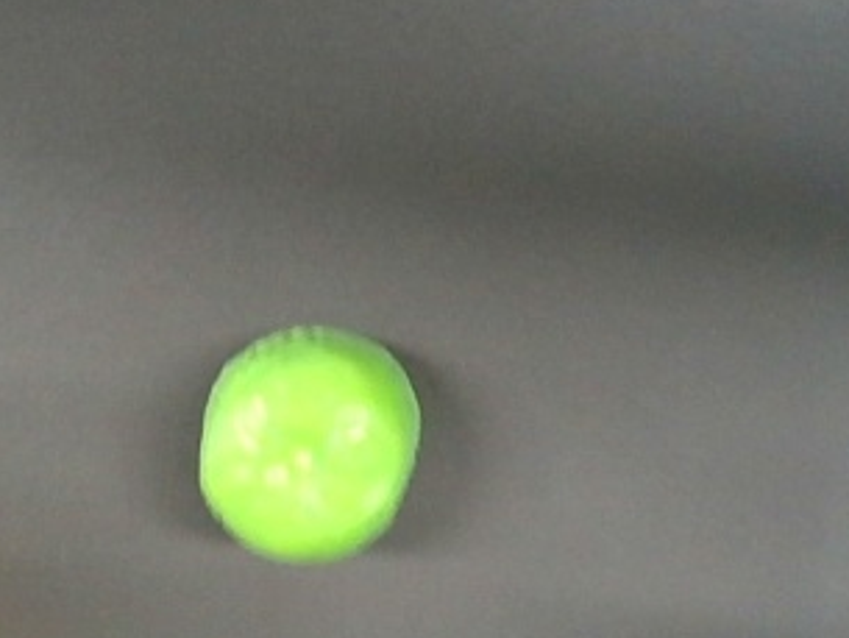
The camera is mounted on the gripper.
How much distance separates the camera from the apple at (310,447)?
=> 30.9 cm
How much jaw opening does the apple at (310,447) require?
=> 6.5 cm
